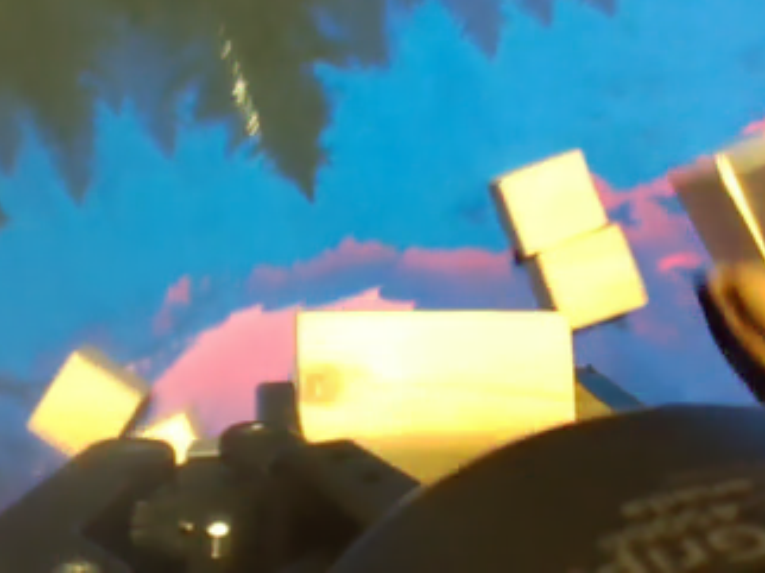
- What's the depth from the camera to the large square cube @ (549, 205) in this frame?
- About 15 inches.
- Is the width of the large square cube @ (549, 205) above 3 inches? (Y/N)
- N.
